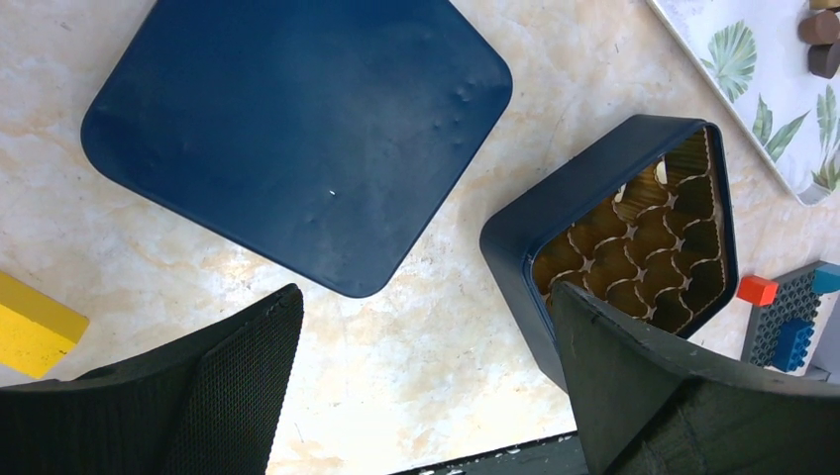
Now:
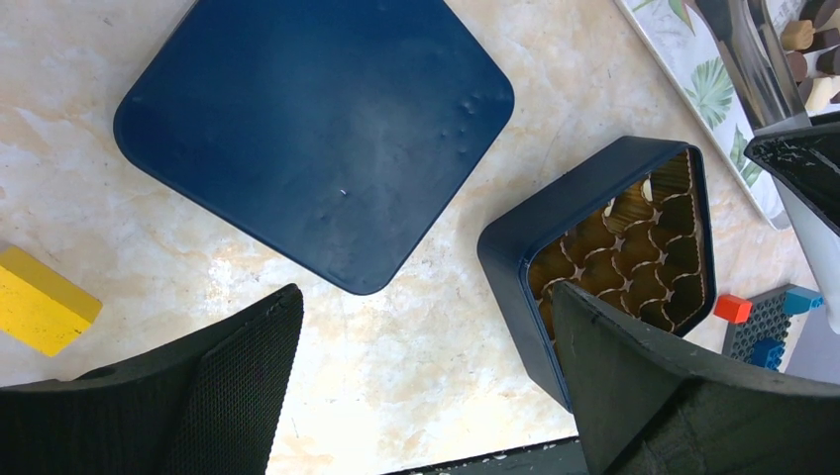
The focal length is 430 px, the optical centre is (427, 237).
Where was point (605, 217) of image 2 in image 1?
[616, 203]
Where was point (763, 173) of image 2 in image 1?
[789, 146]
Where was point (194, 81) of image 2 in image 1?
[163, 85]
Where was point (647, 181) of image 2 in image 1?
[661, 163]
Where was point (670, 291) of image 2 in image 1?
[687, 278]
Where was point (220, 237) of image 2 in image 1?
[206, 246]
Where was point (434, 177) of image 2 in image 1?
[429, 171]
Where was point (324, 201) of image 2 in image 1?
[312, 203]
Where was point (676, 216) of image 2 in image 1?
[693, 199]
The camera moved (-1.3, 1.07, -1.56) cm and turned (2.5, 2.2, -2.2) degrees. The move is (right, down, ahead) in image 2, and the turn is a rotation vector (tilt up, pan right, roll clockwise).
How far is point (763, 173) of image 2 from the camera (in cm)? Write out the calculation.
In image 1: (789, 146)
Lens distortion: small
Corrected for the turn = (789, 146) rotated by (-2.5, -2.2, 2.2) degrees = (762, 181)
Parallax in y = 181 − 173 = 8 px, too small to triangulate
Estimated depth ≈ 46.9 cm
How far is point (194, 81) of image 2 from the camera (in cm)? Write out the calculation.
In image 1: (163, 85)
Lens distortion: small
Corrected for the turn = (163, 85) rotated by (-2.5, -2.2, 2.2) degrees = (150, 92)
Parallax in x = 150 − 194 = -44 px
Pixels from centre = 150 − 427 = -277 px
Depth = (focal length × move right − pixels from centre × move ahead) / parallax = (430 × (-1.3) − (-277) × (-1.56)) / (-44) = (-559 − 432.12) / (-44) = -991.12 / (-44) = 22.5 cm
